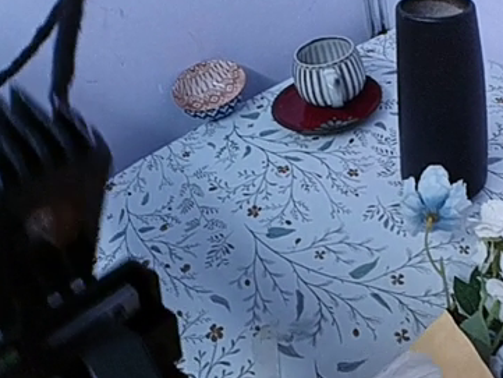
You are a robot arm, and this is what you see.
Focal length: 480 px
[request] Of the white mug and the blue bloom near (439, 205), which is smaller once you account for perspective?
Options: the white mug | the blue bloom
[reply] the blue bloom
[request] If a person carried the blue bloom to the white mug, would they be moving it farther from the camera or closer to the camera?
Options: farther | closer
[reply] farther
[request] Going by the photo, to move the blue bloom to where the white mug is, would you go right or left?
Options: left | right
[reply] left
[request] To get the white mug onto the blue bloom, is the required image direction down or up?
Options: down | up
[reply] down
